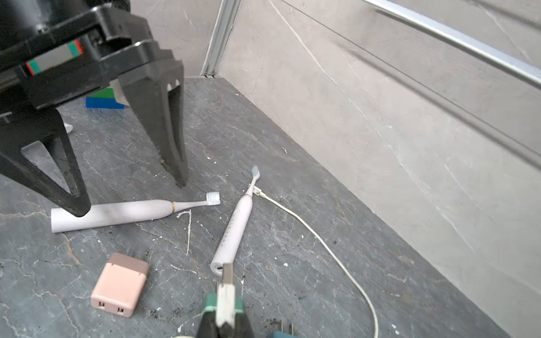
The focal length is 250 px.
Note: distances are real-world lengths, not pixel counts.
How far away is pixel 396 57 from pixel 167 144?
508 millimetres

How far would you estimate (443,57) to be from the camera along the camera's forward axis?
1.616 feet

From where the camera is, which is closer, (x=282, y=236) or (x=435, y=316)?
(x=282, y=236)

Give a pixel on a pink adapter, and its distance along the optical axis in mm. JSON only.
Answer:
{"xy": [120, 289], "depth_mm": 210}

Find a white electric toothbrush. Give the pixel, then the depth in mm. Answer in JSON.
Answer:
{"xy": [120, 214], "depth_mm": 265}

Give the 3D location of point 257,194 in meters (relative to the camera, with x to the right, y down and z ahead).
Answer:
(-0.026, 0.041, 0.437)

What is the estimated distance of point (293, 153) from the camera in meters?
0.600

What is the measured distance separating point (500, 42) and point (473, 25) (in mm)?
44

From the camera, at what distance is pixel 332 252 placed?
1.389ft

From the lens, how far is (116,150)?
0.357 m

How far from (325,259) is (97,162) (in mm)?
366

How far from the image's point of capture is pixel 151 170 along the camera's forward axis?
1.191 ft

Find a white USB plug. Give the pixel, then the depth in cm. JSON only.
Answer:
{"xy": [226, 297], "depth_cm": 8.5}

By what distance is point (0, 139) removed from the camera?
12.5 cm

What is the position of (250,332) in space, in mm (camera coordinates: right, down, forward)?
(-7, 49, 79)

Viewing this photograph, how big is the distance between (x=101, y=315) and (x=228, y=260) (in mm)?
140

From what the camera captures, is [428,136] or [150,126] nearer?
[150,126]

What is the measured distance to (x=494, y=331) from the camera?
1.596 feet

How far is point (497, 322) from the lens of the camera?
1.675 ft

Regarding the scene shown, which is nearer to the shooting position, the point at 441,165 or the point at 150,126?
the point at 150,126
